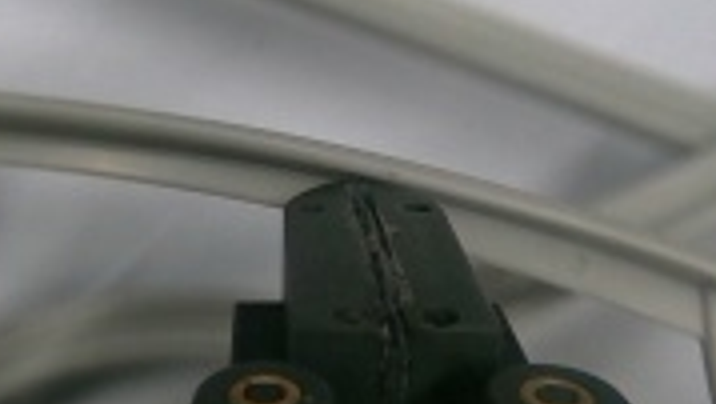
(1) Check: the point at x=10, y=190 nearer than 11 in to camera? Answer yes or no.
Solution: yes
(2) For this image, determine the depth of the point at x=526, y=398. Roughly is fine.
Solution: The point at x=526, y=398 sits about 3 in away.
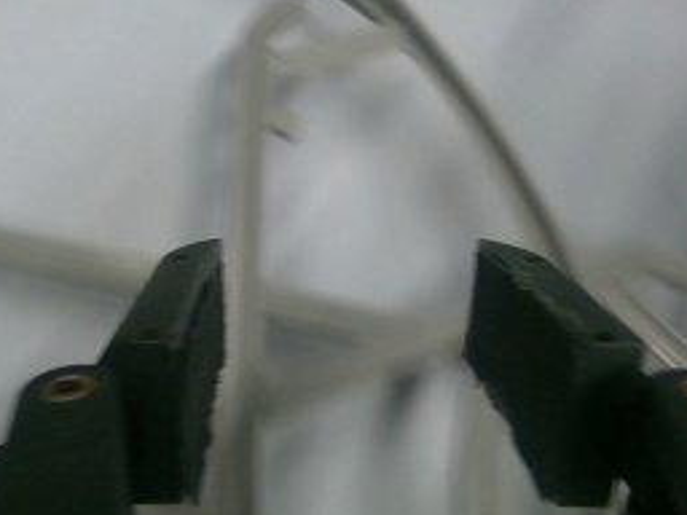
(3) Check: the point at x=374, y=449 nearer than 10 in to camera? Answer yes or no.
Solution: yes
(4) For this image, determine the depth of the point at x=309, y=113. Roughly is fine.
Solution: The point at x=309, y=113 sits about 9 in away.
